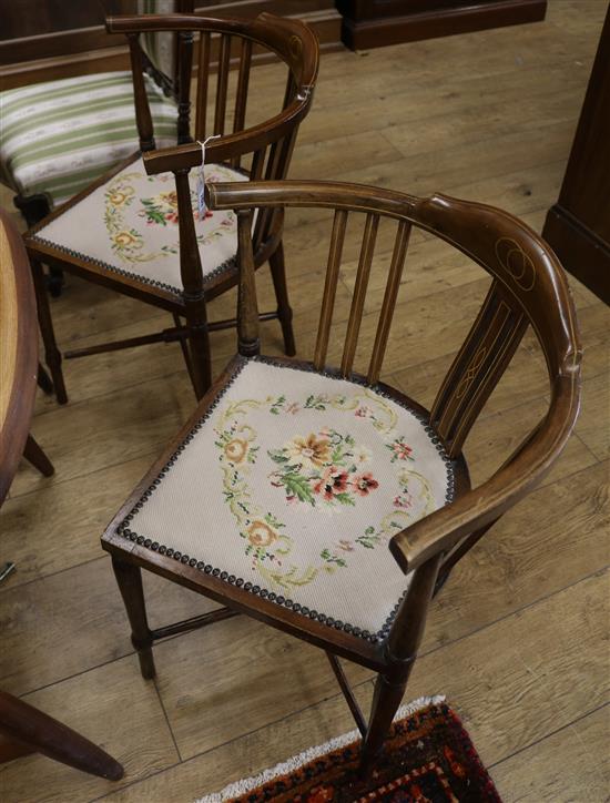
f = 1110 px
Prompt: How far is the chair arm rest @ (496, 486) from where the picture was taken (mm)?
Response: 1337 mm

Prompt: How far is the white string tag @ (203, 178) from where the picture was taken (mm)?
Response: 1760 mm

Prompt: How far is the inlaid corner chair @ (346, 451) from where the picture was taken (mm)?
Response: 1748 mm

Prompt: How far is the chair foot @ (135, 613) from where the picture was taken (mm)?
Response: 1783 mm

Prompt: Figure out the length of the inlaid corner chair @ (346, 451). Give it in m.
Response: 0.87 m

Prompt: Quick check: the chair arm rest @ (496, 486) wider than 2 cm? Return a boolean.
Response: true

